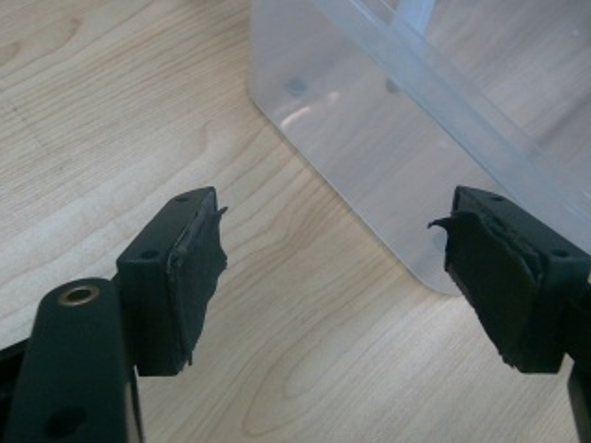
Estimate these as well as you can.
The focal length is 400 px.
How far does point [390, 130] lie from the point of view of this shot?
~153 mm
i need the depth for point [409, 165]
~158 mm
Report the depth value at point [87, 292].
~74 mm
